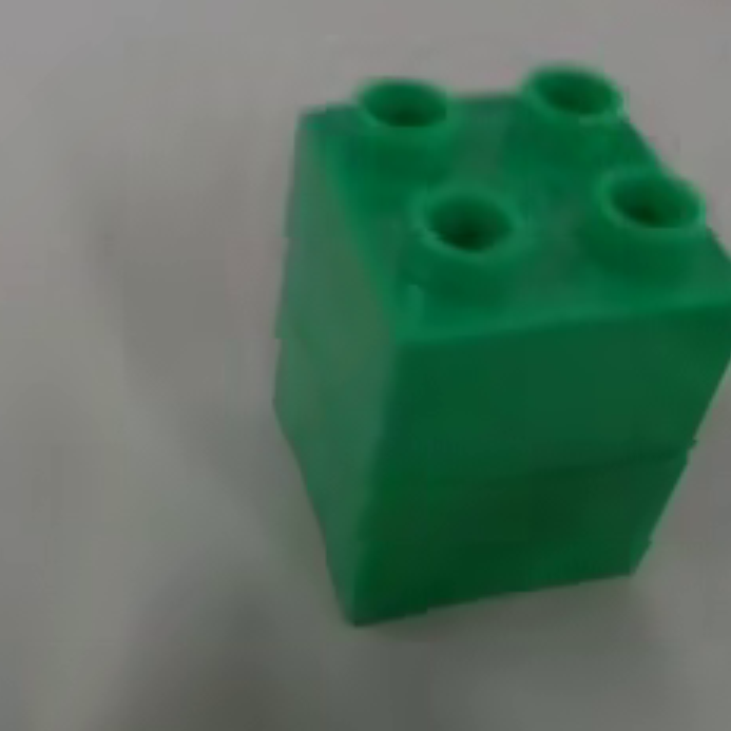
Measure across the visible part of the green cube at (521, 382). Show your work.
Real span ≈ 5.1 cm
Opposite edges: (466, 96), (560, 584)
Span in the image = √((560 - 466)² + (584 - 96)²) = 497 px
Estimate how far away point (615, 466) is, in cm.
11.9
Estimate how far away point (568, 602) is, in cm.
13.1
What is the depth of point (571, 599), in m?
0.131
